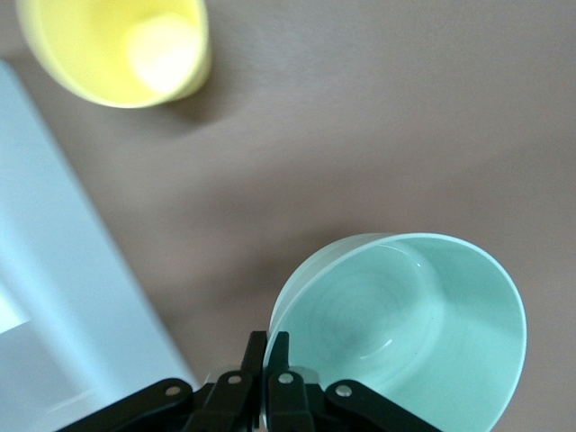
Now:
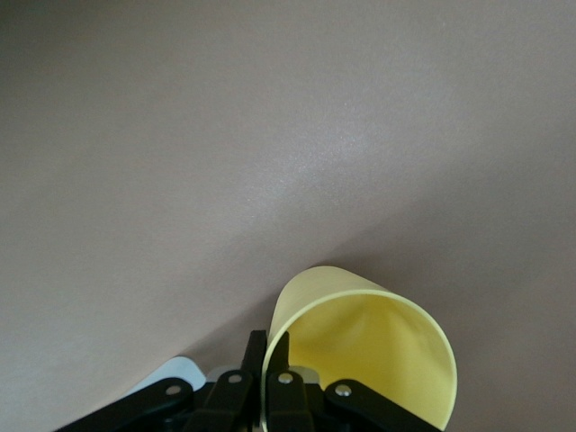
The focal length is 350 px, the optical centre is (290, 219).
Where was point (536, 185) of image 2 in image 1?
out of view
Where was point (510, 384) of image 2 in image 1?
[297, 165]
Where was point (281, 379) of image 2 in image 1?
on the gripper
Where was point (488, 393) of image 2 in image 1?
[277, 169]
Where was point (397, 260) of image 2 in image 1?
[223, 18]
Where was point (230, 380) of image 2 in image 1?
on the gripper
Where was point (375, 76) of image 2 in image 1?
out of view
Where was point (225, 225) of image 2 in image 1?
out of view
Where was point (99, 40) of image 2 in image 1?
out of view
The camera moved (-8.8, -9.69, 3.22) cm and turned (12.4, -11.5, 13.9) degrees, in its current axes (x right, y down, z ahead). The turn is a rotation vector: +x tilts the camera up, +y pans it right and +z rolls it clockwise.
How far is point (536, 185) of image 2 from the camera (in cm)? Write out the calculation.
Match in image 1: out of view, so can't triangulate
Estimated depth ≈ 21.2 cm
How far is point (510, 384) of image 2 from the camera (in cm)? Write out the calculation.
Match in image 1: (297, 165)
Lens distortion: small
Corrected for the turn = (297, 165) rotated by (-12.4, 11.5, -13.9) degrees = (363, 232)
Disparity in y = 232 - 384 = -152 px
Pixels from centre = 232 - 219 = 13 px
Depth = (focal length · move down - pixels from centre · move ahead) / disparity = (350 · (-9.69) - 13 · 3.22) / (-152) = (-3391.5 - 41.86) / (-152) = -3433.36 / (-152) = 22.6 cm
